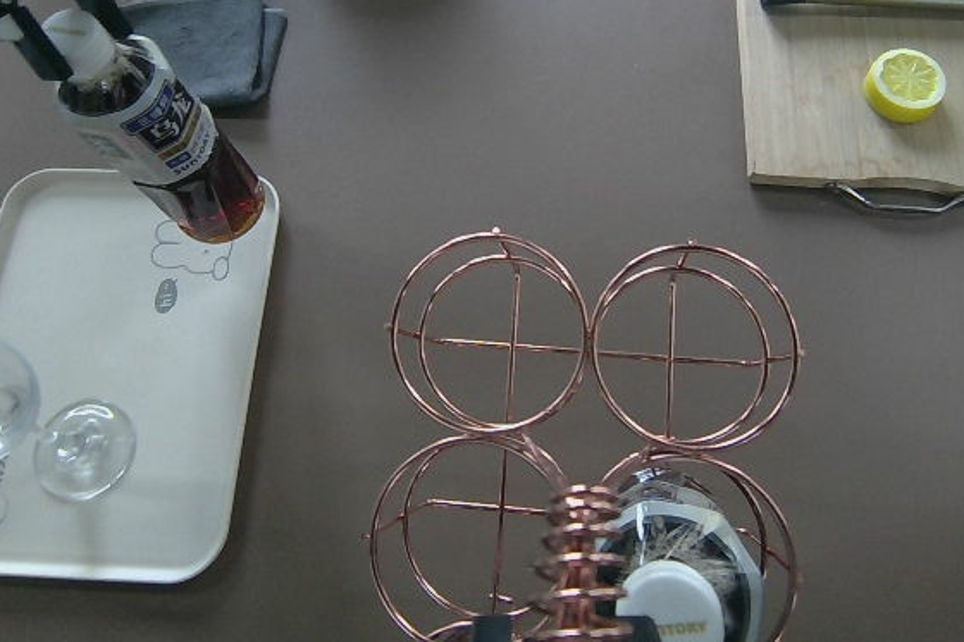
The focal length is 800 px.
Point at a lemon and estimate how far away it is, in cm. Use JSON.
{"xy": [904, 83], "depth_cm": 64.5}
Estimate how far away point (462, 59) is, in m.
0.699
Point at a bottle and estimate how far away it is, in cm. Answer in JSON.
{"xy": [123, 98], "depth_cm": 41.5}
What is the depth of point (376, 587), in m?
0.518
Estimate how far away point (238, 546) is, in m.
0.530
